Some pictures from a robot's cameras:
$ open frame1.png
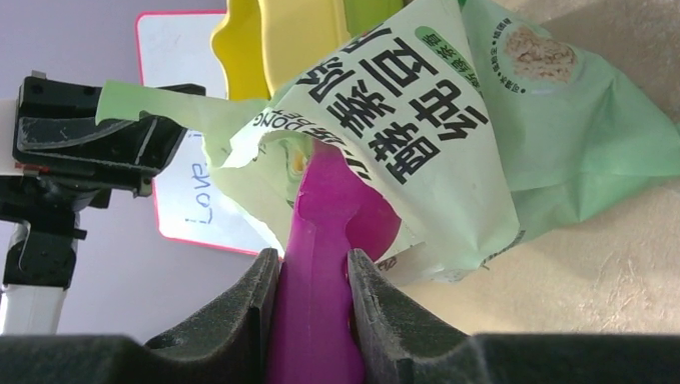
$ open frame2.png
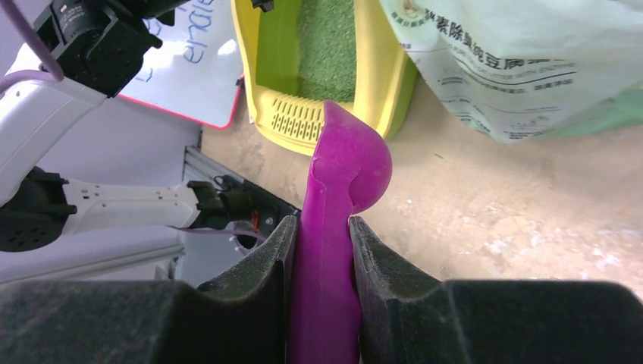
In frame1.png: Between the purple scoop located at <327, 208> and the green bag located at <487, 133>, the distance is 8.3 centimeters.
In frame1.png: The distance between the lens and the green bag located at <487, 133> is 19.2 centimeters.
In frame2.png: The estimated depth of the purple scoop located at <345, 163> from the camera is 17.1 centimeters.
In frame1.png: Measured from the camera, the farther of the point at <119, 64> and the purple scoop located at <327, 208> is the point at <119, 64>.
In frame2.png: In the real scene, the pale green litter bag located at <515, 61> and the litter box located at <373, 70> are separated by 18.1 centimeters, point to point.
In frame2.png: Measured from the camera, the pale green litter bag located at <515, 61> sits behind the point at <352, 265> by 8.3 centimeters.
